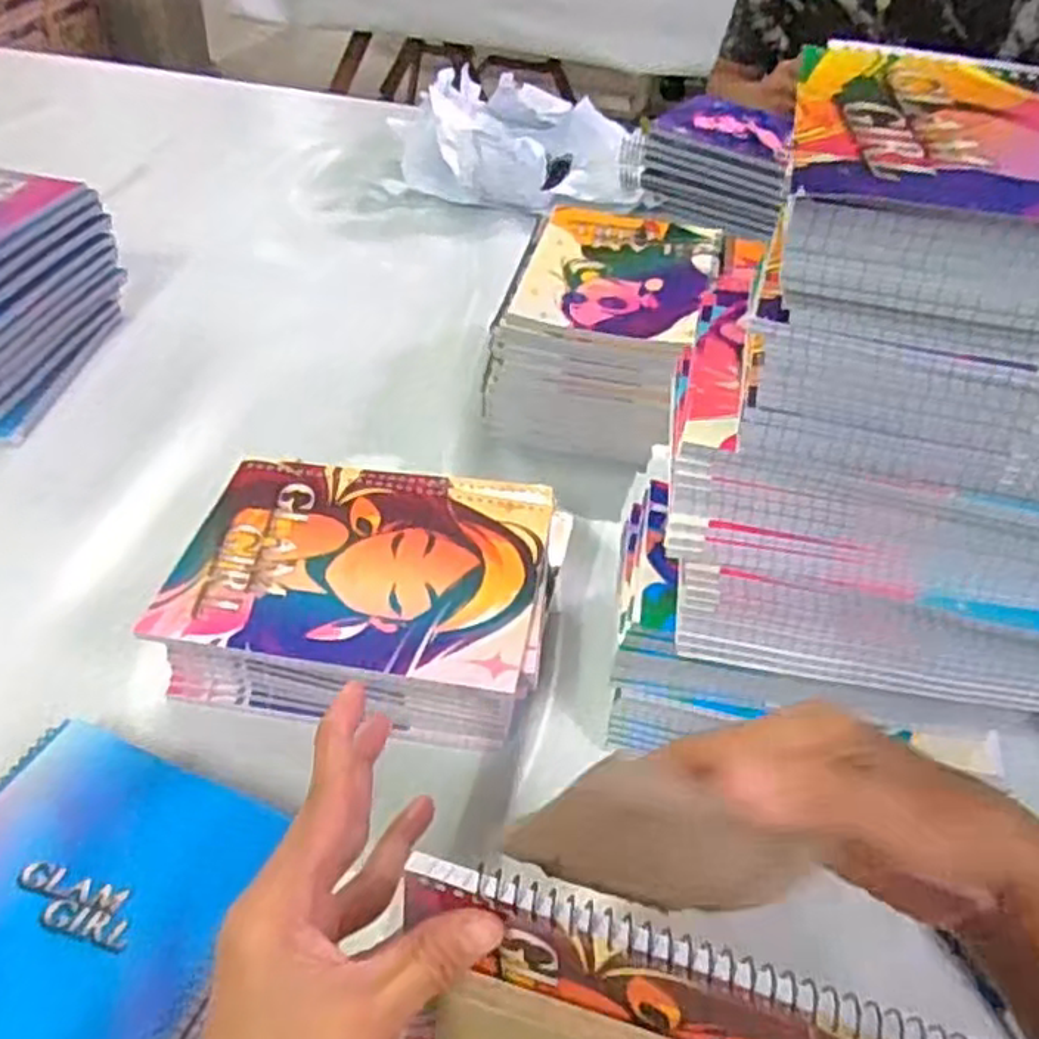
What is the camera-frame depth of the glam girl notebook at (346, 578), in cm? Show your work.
Opposite edges: (186, 546), (541, 597)
True size across the line of sight ≈ 20.4 cm
Size in pixels = sqrt((541 - 186)^2 + (597 - 546)^2) = 359 px
Focal length ≈ 890 px
Distance from the camera = focal length * true size / size in pixels = 890 * 20.4 / 359 = 50.6 cm
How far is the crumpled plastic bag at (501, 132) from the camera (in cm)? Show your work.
Opposite edges: (391, 121), (644, 152)
True size across the line of sight ≈ 30.7 cm
Size in pixels = sqrt((644 - 391)^2 + (152 - 121)^2) = 255 px
Distance from the camera = focal length * true size / size in pixels = 890 * 30.7 / 255 = 107.1 cm
